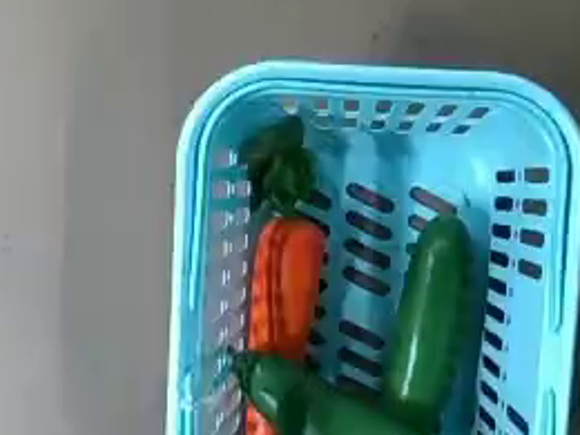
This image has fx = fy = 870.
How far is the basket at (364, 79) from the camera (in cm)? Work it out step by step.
Actual span ~ 20.0 cm
Opposite edges: (171, 333), (576, 353)
Span in the image = sqrt((576 - 171)**2 + (353 - 333)**2) = 405 px
Distance = focal length * actual span / span in the image = 870 * 20.0 / 405 = 43.0 cm
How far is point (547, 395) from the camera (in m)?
0.436
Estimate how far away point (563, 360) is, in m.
0.426
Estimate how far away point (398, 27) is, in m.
0.557
